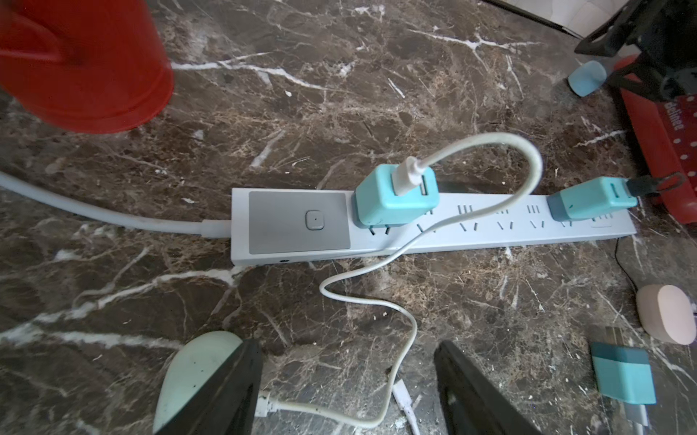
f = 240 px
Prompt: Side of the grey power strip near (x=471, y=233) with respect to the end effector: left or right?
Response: right

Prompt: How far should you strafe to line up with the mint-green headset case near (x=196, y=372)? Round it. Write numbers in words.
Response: eight centimetres left

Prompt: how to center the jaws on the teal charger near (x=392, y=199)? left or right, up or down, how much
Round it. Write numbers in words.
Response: three centimetres right, four centimetres up

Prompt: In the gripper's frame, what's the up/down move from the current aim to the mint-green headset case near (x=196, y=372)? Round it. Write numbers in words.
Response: four centimetres down

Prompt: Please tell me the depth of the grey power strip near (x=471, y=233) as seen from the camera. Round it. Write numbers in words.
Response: twenty centimetres

